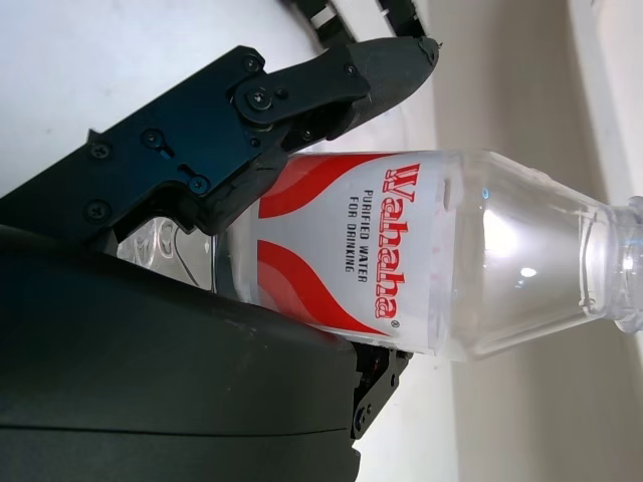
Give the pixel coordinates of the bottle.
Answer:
[383, 294]

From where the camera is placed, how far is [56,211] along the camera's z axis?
63mm

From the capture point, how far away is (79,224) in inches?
2.54
